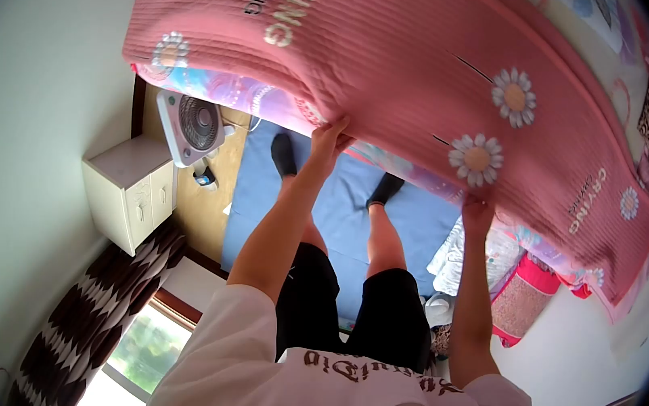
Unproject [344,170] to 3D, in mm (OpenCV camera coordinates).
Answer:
(86, -140, 1080)

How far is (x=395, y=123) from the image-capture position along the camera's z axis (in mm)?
515

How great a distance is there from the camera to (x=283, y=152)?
102.4cm

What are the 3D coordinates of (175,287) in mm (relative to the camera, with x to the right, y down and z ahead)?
(-961, 561, 1335)

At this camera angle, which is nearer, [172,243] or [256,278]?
[256,278]

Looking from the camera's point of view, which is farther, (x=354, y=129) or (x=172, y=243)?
(x=172, y=243)

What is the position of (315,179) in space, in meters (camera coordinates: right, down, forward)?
(-0.017, -0.045, 0.473)

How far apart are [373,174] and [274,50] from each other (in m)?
0.75

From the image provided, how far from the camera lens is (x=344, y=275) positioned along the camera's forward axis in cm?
138.1

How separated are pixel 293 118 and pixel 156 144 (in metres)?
1.05

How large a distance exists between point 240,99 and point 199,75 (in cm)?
13.7

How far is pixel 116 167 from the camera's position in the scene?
101.7 cm

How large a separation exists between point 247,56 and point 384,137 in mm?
370

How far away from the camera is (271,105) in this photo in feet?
1.82

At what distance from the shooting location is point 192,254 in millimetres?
1642

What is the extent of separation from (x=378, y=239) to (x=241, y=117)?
2.664 ft

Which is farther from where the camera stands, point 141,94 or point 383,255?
point 141,94

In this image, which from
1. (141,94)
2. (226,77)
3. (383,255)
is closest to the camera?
(226,77)

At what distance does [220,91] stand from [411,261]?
47.52 inches

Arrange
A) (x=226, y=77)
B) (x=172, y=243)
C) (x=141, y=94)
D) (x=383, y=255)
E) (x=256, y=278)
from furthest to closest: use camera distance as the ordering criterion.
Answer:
(x=172, y=243) > (x=141, y=94) > (x=383, y=255) > (x=226, y=77) > (x=256, y=278)

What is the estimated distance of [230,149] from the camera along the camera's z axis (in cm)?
116.6

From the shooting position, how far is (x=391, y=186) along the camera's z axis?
1.10m

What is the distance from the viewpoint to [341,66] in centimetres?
45.3
